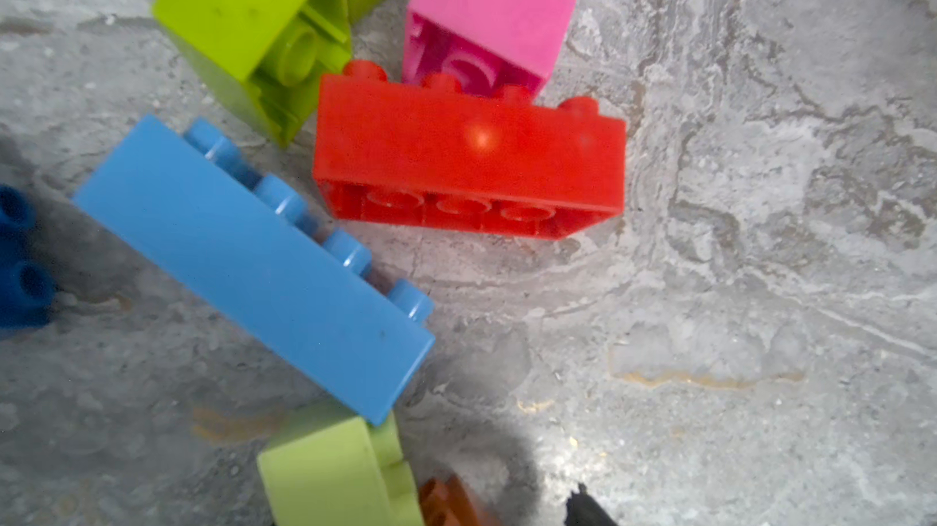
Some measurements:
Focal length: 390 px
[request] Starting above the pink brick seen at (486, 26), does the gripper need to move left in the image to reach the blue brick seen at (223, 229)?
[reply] Yes
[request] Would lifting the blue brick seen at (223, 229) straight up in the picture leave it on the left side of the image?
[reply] Yes
